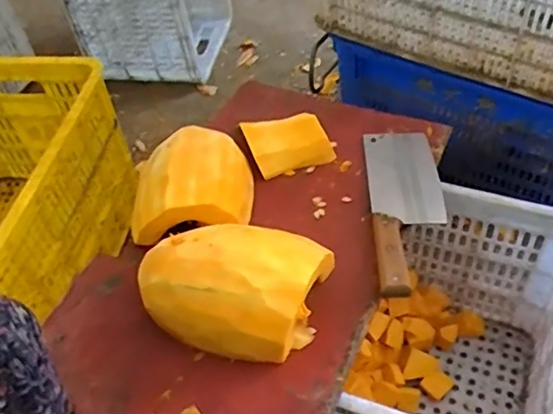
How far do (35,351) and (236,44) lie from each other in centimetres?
98.7

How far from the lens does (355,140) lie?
789mm

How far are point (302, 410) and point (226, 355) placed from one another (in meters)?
0.094

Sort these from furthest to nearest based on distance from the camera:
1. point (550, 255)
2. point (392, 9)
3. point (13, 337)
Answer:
1. point (392, 9)
2. point (550, 255)
3. point (13, 337)

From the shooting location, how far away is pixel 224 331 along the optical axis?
0.561 meters

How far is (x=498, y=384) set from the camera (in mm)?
801

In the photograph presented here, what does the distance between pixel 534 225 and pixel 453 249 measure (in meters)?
0.117

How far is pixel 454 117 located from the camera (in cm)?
93.2

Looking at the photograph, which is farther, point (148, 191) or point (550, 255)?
point (550, 255)

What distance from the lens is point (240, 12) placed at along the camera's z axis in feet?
4.897

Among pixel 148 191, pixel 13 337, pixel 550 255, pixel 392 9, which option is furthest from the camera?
pixel 392 9

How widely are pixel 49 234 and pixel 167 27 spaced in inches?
22.01

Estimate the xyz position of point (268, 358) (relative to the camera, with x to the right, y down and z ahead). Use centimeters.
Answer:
(-0.8, 15.1, 56.9)

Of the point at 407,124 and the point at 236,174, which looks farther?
the point at 407,124

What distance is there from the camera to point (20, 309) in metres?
0.497

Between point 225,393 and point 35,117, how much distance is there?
630 mm

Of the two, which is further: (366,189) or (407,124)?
(407,124)

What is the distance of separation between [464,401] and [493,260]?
0.205m

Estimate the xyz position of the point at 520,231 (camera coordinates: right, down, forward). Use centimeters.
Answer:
(32.0, 3.2, 72.6)

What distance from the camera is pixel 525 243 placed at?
2.409ft

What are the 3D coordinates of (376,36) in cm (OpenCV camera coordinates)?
(15.9, -27.2, 89.6)

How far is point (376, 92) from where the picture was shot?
979 millimetres

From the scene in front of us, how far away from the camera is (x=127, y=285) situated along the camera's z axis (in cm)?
64.8
